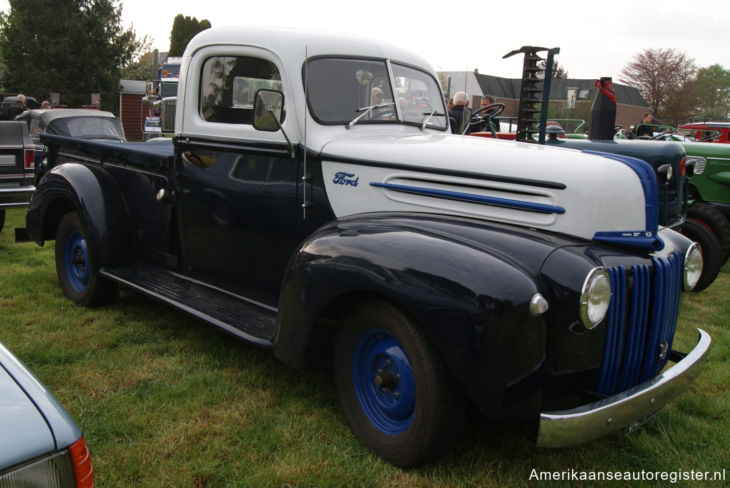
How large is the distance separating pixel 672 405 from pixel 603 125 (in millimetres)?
2755

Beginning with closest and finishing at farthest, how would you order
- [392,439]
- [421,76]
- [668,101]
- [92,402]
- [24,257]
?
[392,439]
[92,402]
[421,76]
[24,257]
[668,101]

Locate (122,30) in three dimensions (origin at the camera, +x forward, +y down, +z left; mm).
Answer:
(30562, -11273, 12816)

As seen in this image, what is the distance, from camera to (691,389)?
11.1 feet

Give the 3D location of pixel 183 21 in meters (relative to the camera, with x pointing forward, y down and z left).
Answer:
(35.56, -13.72, 11.14)

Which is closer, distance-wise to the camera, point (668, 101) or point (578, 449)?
point (578, 449)

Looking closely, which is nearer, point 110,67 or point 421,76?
point 421,76

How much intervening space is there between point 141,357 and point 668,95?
139 ft

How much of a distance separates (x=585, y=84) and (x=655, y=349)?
59.8 metres

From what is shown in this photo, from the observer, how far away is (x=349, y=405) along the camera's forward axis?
8.91ft

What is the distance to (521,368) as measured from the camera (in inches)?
81.9

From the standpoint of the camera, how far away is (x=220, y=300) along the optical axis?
3.52 metres

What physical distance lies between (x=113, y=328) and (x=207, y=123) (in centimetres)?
163

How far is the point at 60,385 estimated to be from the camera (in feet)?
10.6

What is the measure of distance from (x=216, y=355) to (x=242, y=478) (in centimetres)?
129

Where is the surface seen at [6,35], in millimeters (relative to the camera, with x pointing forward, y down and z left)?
(28391, -10257, 17613)

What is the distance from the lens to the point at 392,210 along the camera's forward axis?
287 centimetres

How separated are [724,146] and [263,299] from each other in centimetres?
591

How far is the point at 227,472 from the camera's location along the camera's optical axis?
98.4 inches

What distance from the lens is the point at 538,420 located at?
244cm

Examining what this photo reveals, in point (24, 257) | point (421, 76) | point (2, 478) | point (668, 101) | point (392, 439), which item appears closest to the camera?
point (2, 478)

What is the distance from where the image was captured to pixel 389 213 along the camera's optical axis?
2826 millimetres

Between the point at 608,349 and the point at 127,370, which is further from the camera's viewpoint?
the point at 127,370
